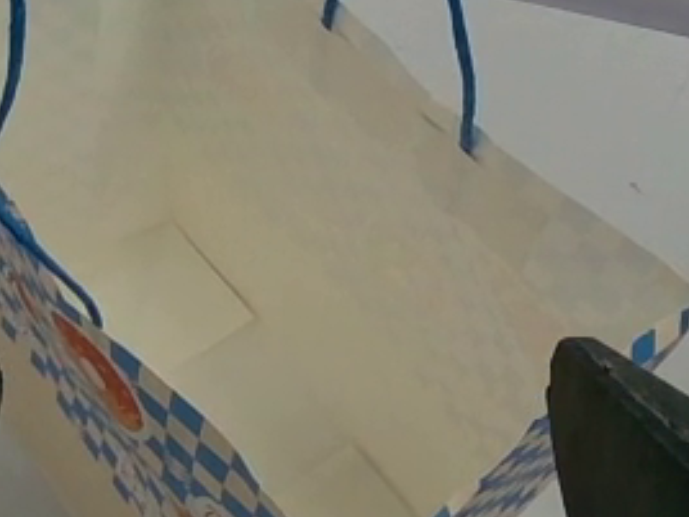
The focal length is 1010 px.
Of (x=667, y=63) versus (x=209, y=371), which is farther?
(x=667, y=63)

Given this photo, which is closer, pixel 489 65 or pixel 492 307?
pixel 492 307

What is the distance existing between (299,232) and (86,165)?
11.1 cm

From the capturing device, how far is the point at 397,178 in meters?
0.401

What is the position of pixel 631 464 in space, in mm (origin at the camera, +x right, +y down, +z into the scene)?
(32, 23, 114)

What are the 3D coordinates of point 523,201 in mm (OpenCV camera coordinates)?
(61, -20, 350)

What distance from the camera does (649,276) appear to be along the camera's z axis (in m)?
0.328

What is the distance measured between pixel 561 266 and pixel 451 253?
59mm

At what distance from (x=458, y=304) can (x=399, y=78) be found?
0.107m

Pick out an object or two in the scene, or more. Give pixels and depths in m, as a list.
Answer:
- paper bag [273,258]: 0.539 m

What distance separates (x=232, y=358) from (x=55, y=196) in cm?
14.7

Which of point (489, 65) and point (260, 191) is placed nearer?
point (260, 191)

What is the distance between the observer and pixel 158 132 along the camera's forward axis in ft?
1.781

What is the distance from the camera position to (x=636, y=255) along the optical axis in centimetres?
32.8

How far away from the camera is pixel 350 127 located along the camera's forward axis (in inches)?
15.95

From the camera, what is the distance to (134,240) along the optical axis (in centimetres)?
61.1

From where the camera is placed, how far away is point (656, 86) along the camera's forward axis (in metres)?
0.777

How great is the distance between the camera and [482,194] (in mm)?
363
